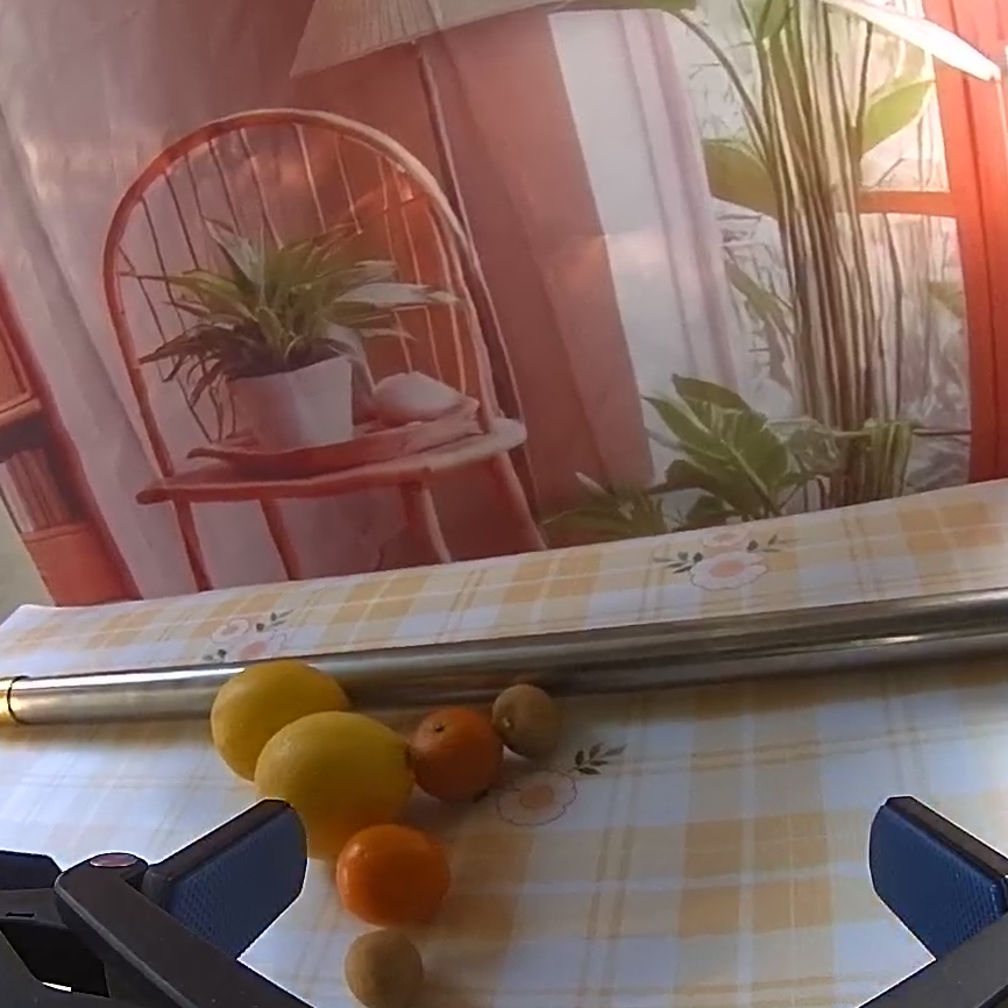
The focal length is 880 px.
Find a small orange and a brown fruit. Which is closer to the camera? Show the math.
Small orange: at (392, 873), depth ≈ 27.6 cm
Brown fruit: at (527, 721), depth ≈ 33.9 cm
Depths: 27.6 < 33.9
Closer: small orange
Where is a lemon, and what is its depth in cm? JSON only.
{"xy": [269, 694], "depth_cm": 34.6}
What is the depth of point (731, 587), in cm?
42.4
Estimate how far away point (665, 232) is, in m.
0.65
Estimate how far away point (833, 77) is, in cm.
54.0
